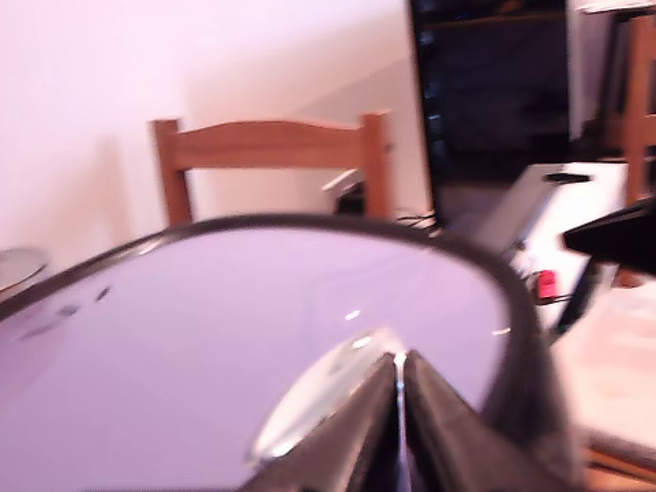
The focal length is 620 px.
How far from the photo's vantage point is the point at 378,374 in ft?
0.385

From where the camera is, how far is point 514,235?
99.4cm

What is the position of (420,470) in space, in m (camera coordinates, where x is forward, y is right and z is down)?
(0.105, 0.016, 0.038)

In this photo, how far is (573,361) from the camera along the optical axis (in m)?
0.674

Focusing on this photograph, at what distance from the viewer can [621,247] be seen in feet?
1.088

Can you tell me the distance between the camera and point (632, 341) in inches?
27.16

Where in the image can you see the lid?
(179, 352)

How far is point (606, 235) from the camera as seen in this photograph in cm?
33.5

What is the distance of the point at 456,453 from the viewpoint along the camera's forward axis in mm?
87

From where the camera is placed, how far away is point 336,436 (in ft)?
0.311
